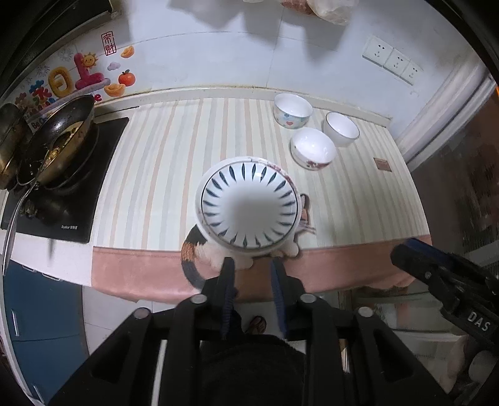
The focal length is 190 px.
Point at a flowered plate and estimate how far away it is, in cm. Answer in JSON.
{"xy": [248, 205], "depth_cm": 37.3}
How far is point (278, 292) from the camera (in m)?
0.083
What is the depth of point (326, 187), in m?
0.440
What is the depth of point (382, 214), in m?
0.439
